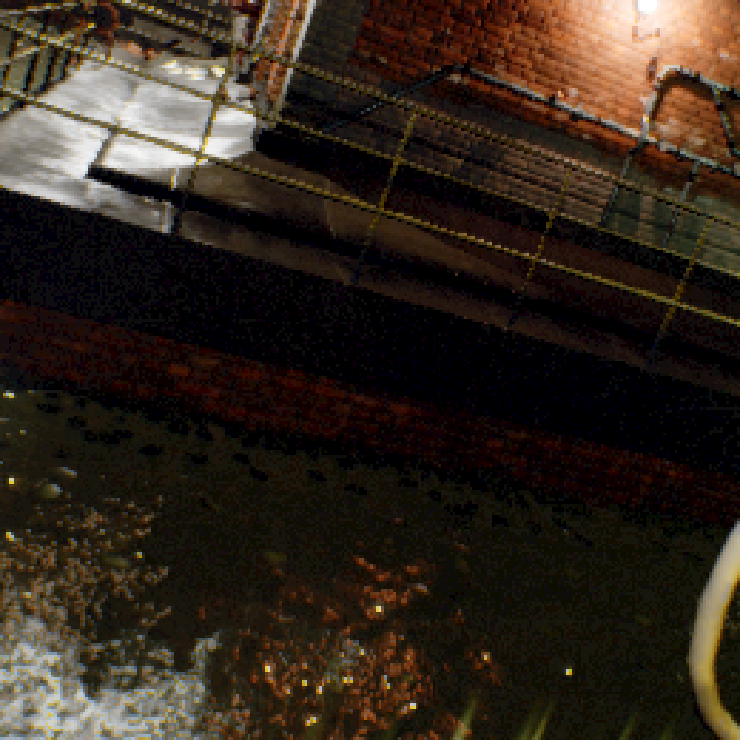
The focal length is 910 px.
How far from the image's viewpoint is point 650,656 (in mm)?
8291

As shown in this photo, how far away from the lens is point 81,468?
6667 millimetres

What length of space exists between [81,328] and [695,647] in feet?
17.2

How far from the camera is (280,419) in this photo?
22.2ft

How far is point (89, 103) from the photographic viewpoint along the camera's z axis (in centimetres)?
961

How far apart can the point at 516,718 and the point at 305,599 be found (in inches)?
91.2

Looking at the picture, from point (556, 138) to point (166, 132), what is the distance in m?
3.77

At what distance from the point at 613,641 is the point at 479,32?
18.3 ft

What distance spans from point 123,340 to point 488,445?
280 cm

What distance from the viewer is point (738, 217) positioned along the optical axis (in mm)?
9235

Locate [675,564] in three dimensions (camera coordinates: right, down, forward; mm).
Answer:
(2683, 1634, 7954)

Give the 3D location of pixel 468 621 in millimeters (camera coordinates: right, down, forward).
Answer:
(854, 1989, 7777)

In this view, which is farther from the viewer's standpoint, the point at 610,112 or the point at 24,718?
the point at 610,112

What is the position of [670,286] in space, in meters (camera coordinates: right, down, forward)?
(3.12, -0.89, 9.06)

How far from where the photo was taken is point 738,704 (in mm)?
8724

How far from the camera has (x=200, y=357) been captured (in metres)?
6.48

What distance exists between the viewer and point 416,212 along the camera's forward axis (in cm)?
822

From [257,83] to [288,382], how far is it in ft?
21.3

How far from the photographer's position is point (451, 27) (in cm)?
798
